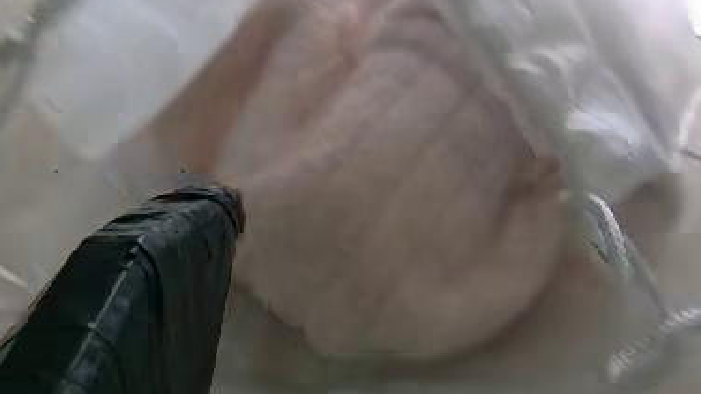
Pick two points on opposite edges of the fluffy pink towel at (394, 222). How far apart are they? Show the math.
Physical span: about 9.5 cm
Endpoints: (245, 18), (481, 341)
Apparent span = sqrt((481 - 245)^2 + (341 - 18)^2) = 400 px
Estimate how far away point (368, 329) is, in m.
0.15
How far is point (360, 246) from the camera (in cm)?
14.9
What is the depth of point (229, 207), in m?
0.10
